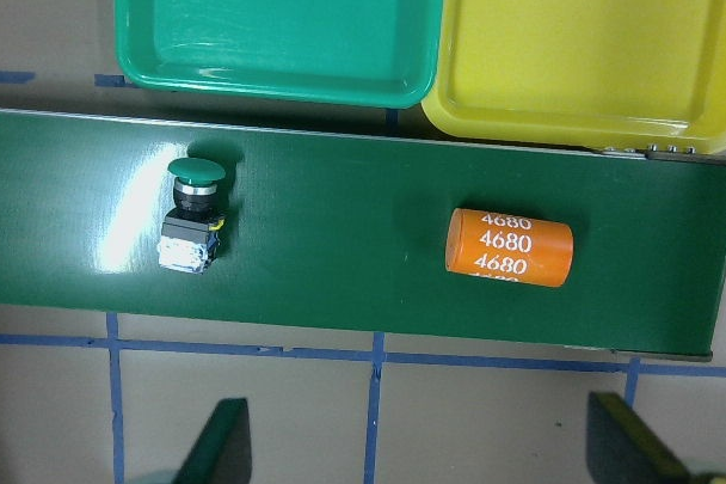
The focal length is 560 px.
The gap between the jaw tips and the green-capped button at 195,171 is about 285 mm.
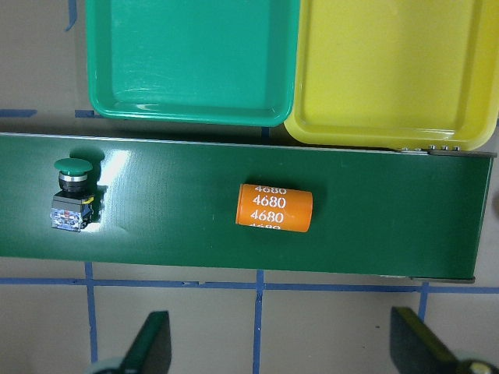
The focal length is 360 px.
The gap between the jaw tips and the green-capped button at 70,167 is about 334 mm.
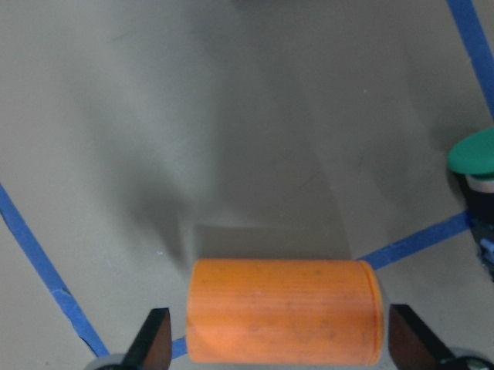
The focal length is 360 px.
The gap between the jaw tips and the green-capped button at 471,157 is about 108 mm.
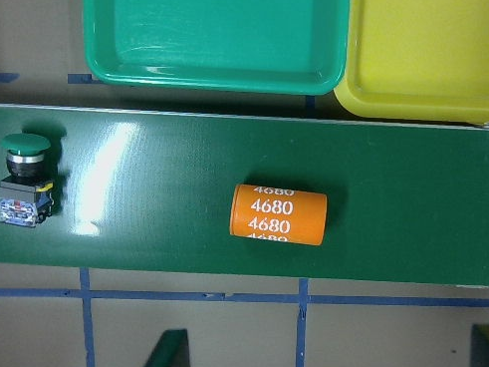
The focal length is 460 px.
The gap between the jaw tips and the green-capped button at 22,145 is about 360 mm.
